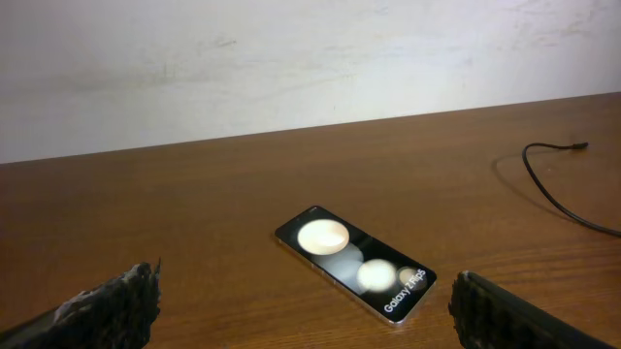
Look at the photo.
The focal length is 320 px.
Lining my fingers up with the phone located at column 386, row 280 takes a sideways move of seventy-one millimetres to the right.
In the gripper's forward direction, the gap from the tips to the phone located at column 386, row 280 measures one hundred fifty millimetres.
